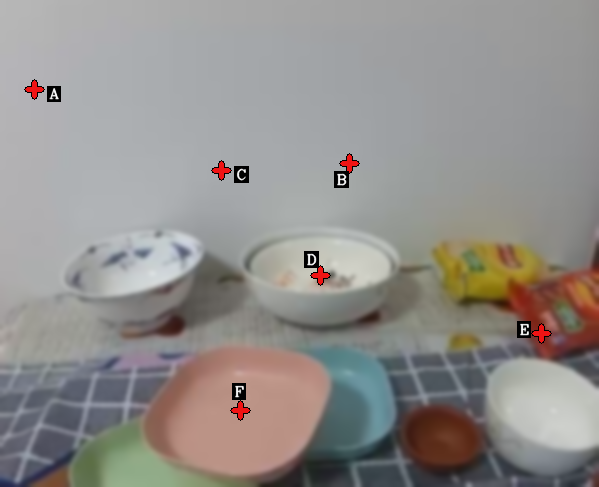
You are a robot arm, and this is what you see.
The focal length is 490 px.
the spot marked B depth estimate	680 millimetres.
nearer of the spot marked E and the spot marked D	The spot marked E.
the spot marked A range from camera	577 millimetres.
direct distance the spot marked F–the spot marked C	363 millimetres.
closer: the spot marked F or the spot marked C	The spot marked F.
